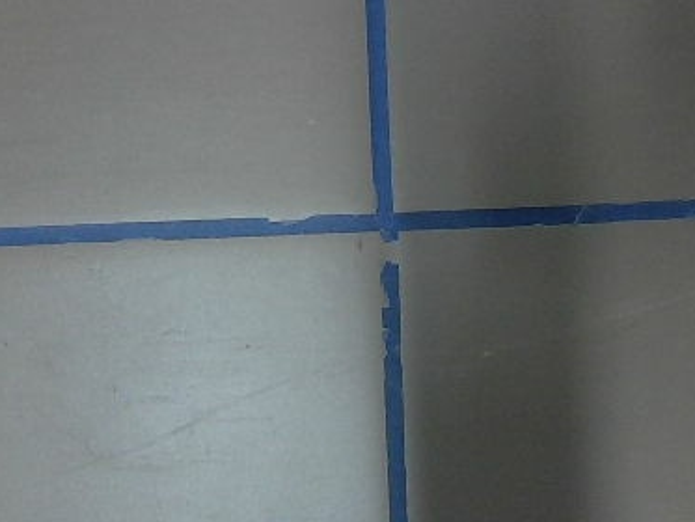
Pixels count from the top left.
(1) How far is it from the spot at [62, 383] over to the spot at [49, 68] (cm)?
Solution: 16.9
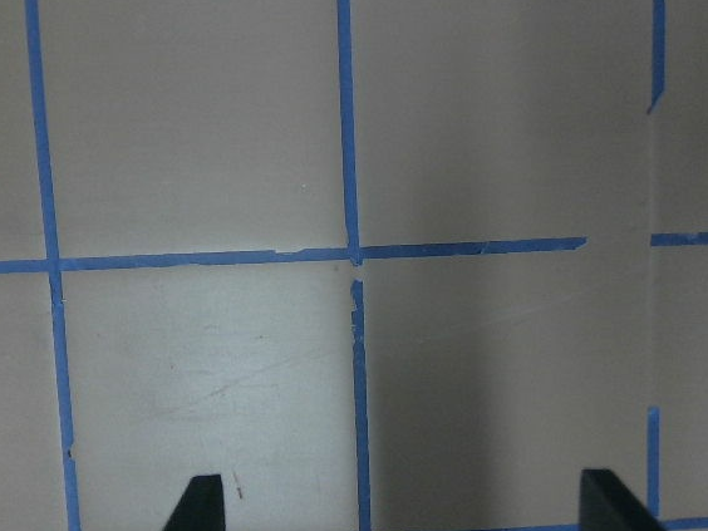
(2) How far is it from the spot at [192, 193] over to the spot at [52, 205] (cm)?
Solution: 11.1
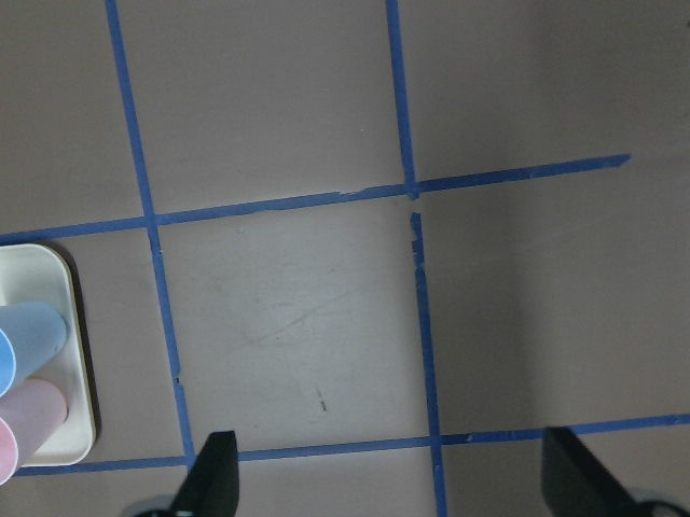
(3) How far is it from the spot at [106, 170] over to the spot at [616, 151] (cm)?
Solution: 44.9
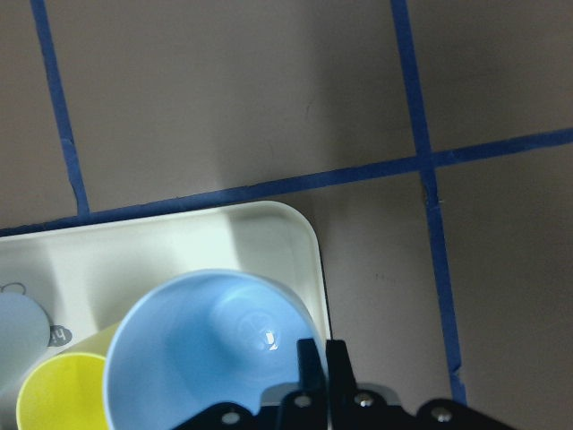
(4) How far is it from the spot at [536, 171] over to the spot at [156, 305] (cm)?
Solution: 24.9
